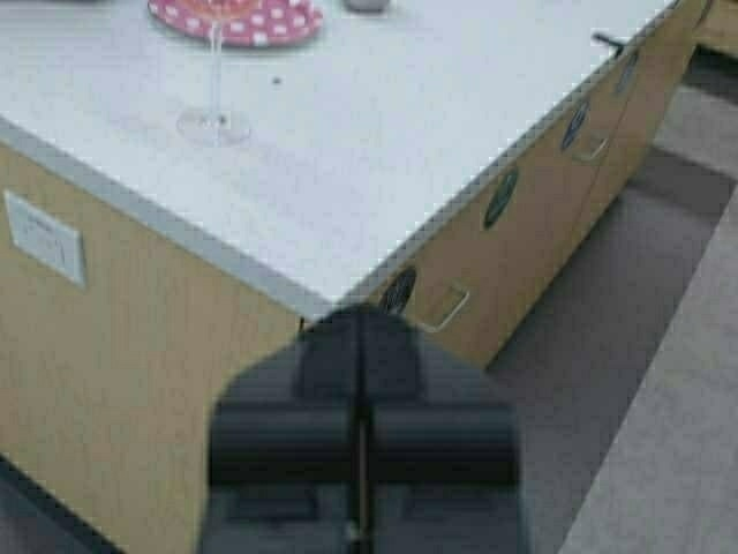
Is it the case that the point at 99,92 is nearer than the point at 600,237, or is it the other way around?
the point at 99,92

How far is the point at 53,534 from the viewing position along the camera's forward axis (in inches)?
48.63

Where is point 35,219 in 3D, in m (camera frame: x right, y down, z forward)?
(-0.346, -0.080, 0.790)

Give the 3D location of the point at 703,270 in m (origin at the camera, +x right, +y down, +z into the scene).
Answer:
(0.906, -0.072, 2.076)

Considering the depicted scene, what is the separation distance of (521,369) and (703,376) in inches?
17.24

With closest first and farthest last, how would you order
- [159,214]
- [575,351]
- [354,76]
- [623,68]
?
1. [159,214]
2. [354,76]
3. [623,68]
4. [575,351]

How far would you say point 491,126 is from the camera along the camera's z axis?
0.837m

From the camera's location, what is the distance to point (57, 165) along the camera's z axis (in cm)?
68.8

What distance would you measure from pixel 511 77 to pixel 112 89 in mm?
471

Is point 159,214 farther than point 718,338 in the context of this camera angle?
No

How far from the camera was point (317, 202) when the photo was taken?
67.6 cm

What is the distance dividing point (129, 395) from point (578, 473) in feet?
3.148

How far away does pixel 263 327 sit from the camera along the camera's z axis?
2.157 feet

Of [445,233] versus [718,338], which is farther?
[718,338]

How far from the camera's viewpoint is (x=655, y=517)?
145.3 centimetres

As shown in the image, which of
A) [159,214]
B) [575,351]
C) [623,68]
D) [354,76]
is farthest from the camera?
[575,351]

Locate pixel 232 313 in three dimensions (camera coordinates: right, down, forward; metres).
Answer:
(-0.122, 0.014, 0.674)

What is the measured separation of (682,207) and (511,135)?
1.678 meters

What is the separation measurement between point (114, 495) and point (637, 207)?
175.4 centimetres

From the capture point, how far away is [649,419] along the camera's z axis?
1.640 m

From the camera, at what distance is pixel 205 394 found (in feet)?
2.551

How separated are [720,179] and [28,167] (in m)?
2.266

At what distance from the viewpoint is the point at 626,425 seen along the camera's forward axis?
63.77 inches
